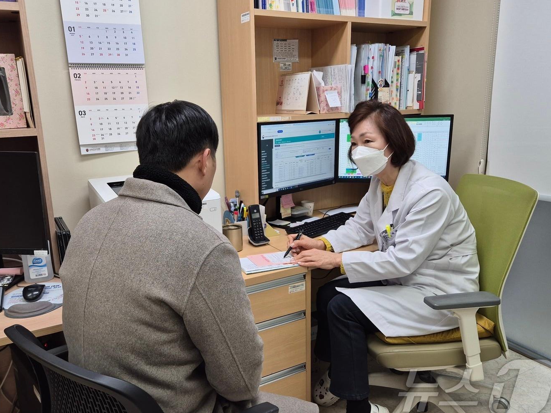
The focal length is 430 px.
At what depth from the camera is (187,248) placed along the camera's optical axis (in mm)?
882

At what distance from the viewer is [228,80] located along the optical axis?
2160 millimetres

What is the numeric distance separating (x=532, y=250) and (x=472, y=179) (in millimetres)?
812

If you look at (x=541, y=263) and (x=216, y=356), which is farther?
(x=541, y=263)

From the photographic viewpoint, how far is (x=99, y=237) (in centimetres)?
94

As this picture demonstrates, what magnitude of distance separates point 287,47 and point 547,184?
5.00ft

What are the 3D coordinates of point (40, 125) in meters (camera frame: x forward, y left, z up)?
(1.55, 0.84, 0.29)

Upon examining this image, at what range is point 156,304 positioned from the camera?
859 mm

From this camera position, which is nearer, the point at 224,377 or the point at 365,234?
the point at 224,377

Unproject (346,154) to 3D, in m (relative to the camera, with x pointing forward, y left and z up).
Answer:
(2.42, -0.40, 0.29)

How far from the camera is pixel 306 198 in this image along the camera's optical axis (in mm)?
2548

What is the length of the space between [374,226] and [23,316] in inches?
55.7

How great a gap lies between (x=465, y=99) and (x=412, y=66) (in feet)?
1.23

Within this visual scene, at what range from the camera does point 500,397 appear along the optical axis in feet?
6.79

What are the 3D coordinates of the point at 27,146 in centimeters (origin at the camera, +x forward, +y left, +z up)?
(175, 101, 24)

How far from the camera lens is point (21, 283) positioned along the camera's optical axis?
163cm

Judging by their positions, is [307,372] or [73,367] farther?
[307,372]

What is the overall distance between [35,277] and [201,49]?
1.30 meters

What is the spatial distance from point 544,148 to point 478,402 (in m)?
1.29

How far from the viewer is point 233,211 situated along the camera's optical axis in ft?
6.80

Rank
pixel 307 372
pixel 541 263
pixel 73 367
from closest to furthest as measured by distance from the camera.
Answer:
pixel 73 367 < pixel 307 372 < pixel 541 263

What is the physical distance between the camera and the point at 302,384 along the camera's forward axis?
6.15 ft

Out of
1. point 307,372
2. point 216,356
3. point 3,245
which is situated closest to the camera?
point 216,356
